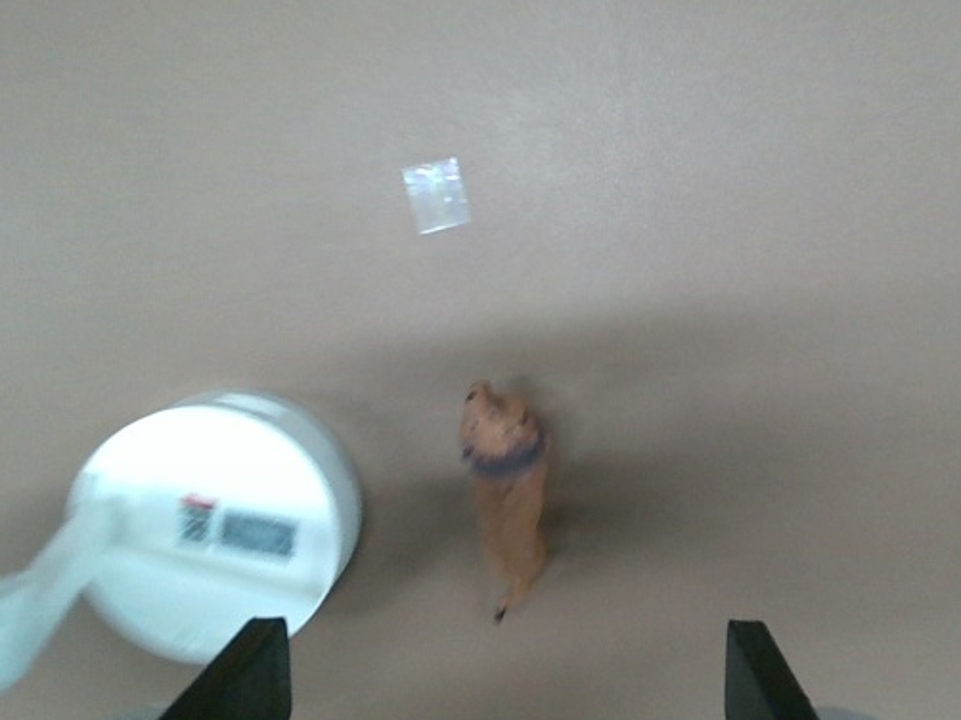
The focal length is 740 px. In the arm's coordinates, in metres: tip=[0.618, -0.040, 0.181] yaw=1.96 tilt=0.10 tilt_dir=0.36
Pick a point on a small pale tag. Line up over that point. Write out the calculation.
Small pale tag: pixel (437, 198)
Going straight down, the gripper lands at: (532, 455)
Gap right in the picture ≈ -0.043 m
Gap up in the picture ≈ 0.102 m
Picture right, in the arm's axes = (cos(yaw), sin(yaw)) = (cos(1.96), sin(1.96)) = (-0.379, 0.925)
Picture up, in the arm's axes = (-sin(yaw), cos(yaw)) = (-0.925, -0.379)
Move = gap right × picture right + gap up × picture up = -0.043 × (-0.379, 0.925) + 0.102 × (-0.925, -0.379) = (-0.078, -0.078) m
Target = tip + move = (0.618, -0.040) + (-0.078, -0.078) = (0.540, -0.118) m
Distance to move = √((-0.078)² + (-0.078)²) = 0.110 m
Lined up before moving (within 0.02 m)? 0.110 ≥ 0.02, so no
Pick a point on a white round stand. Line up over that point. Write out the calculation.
White round stand: pixel (226, 521)
Going straight down, the gripper lands at: (532, 455)
Gap right in the picture ≈ -0.138 m
Gap up in the picture ≈ -0.039 m
Picture right, in the arm's axes = (cos(yaw), sin(yaw)) = (cos(1.96), sin(1.96)) = (-0.379, 0.925)
Picture up, in the arm's axes = (-sin(yaw), cos(yaw)) = (-0.925, -0.379)
Move = gap right × picture right + gap up × picture up = -0.138 × (-0.379, 0.925) + (-0.039) × (-0.925, -0.379) = (0.088, -0.113) m
Target = tip + move = (0.618, -0.040) + (0.088, -0.113) = (0.706, -0.153) m
Distance to move = √(0.088² + (-0.113)²) = 0.143 m
Lined up before moving (within 0.02 m)? 0.143 ≥ 0.02, so no
